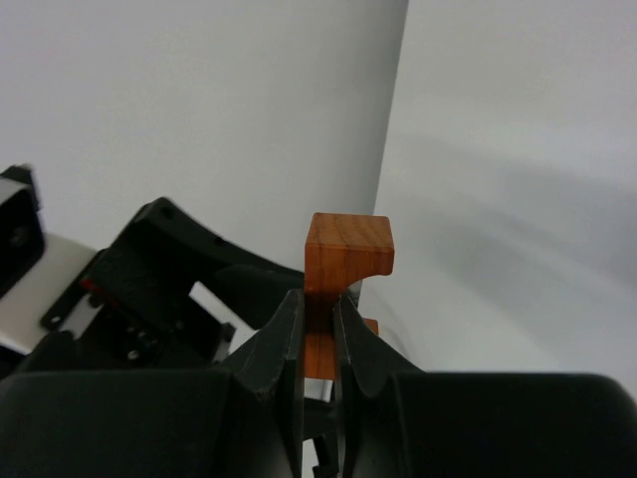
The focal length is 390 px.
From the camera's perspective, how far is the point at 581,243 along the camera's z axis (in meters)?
0.334

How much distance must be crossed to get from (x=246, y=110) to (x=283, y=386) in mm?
650

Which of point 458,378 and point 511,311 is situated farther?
point 511,311

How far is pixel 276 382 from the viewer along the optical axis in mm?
65

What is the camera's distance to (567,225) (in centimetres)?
34.5

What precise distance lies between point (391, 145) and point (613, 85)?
0.341 m

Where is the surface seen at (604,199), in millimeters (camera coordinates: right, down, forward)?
(227, -36, 315)

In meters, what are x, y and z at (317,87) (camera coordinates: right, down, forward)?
(-0.015, -0.272, 0.679)

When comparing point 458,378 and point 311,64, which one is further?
point 311,64

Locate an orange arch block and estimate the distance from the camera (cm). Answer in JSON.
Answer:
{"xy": [346, 261], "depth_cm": 13.4}

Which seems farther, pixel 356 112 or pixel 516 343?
pixel 356 112

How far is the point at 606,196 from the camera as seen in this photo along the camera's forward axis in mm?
313

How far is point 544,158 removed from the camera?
1.195 ft

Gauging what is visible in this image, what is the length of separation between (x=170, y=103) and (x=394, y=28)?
0.402m

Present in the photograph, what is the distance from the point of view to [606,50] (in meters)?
0.311

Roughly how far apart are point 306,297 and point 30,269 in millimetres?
131

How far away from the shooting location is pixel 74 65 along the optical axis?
552 millimetres

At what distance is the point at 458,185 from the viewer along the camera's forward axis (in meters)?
0.480
